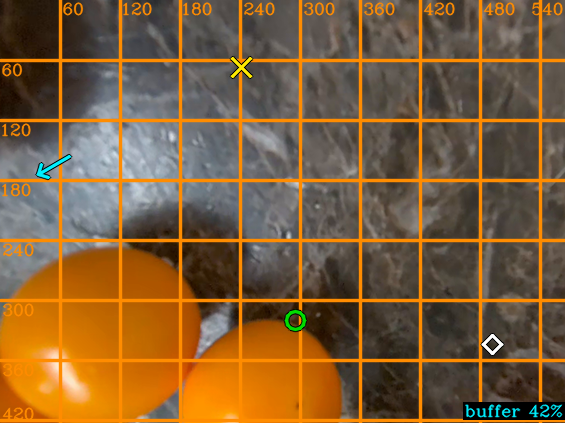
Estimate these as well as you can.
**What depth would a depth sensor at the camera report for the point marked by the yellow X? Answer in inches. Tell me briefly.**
Somewhere near 3.2 in.

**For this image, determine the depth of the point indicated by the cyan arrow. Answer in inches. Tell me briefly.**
Roughly 3.7 in from the viewpoint.

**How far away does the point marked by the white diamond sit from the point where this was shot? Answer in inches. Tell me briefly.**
The depth is 3.5 in.

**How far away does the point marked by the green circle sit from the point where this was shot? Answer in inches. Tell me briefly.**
That's 3.8 in.

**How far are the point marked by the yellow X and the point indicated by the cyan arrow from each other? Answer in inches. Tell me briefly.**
Approximately 1.9 in.

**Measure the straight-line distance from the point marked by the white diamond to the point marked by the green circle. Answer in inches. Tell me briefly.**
Approximately 2.1 in.

